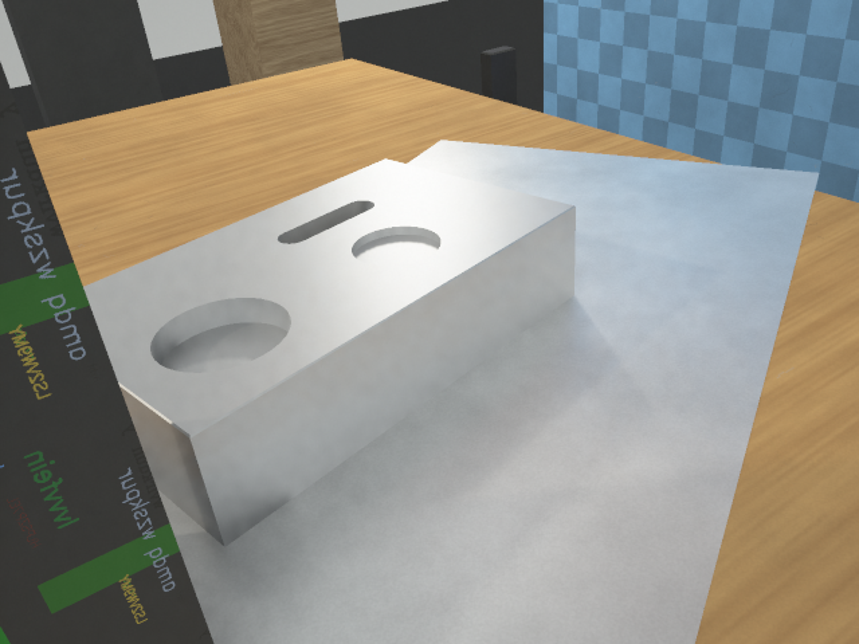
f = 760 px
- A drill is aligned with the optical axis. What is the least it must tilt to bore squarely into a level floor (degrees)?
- roughly 59°
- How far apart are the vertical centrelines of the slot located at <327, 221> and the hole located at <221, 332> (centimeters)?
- roughly 8.2cm
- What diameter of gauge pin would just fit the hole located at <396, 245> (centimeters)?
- roughly 3.3cm
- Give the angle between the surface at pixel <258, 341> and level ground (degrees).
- roughly 0°
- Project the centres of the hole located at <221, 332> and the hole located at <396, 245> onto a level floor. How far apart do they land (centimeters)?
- roughly 7.4cm
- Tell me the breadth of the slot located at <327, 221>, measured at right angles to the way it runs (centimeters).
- roughly 1.2cm
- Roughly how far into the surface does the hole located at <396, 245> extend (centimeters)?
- roughly 0.3cm
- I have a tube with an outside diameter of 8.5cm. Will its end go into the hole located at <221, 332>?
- no
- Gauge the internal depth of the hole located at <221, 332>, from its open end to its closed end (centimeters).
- roughly 1.0cm
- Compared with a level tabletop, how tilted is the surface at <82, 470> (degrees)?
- roughly 90°
